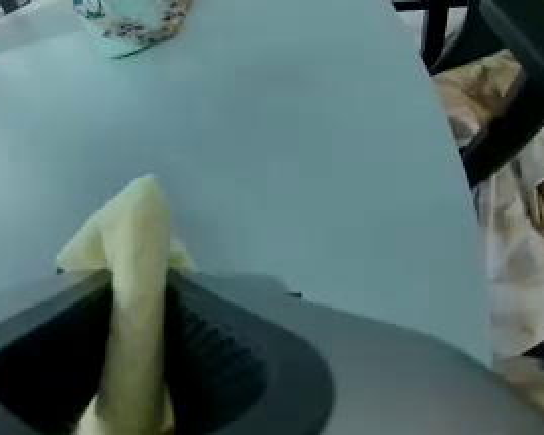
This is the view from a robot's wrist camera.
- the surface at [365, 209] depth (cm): 15
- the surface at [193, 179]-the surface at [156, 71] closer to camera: surface at [193, 179]
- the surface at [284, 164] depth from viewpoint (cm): 16
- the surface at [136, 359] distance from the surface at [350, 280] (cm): 9
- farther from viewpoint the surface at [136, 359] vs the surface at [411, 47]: surface at [411, 47]
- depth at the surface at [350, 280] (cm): 14
